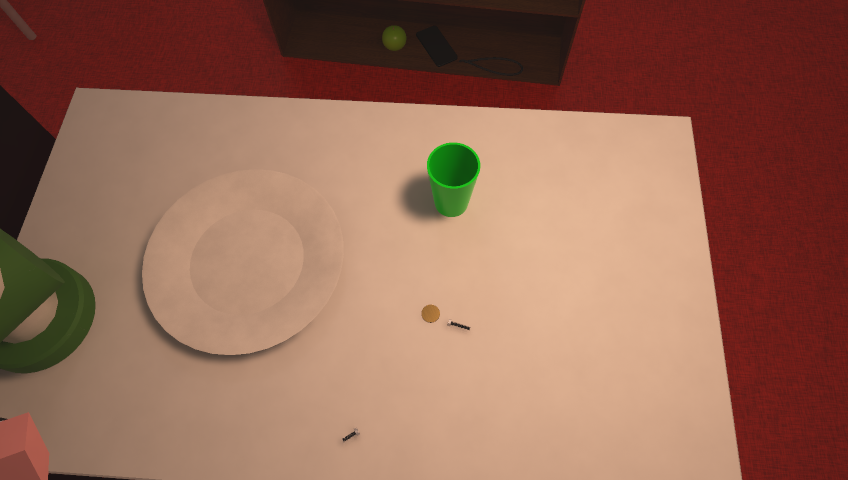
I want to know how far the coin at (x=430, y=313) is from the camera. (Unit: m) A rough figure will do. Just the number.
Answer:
0.74
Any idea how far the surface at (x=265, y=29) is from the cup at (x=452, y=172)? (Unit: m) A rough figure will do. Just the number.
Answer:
1.45
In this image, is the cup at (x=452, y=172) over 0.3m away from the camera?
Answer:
yes
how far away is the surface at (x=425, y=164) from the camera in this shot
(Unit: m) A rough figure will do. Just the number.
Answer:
0.83
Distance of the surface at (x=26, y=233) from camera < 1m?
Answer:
yes
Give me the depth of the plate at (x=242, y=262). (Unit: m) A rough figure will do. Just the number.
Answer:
0.77
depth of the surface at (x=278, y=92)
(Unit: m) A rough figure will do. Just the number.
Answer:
1.86
